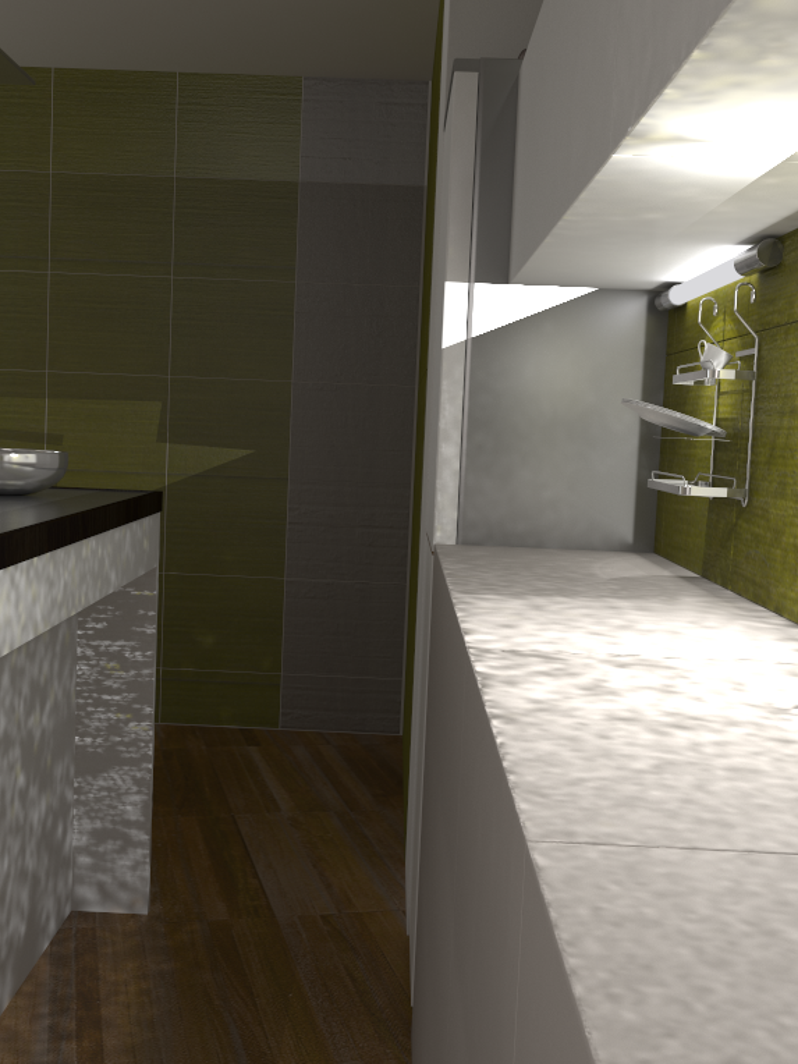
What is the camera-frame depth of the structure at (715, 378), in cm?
202.0
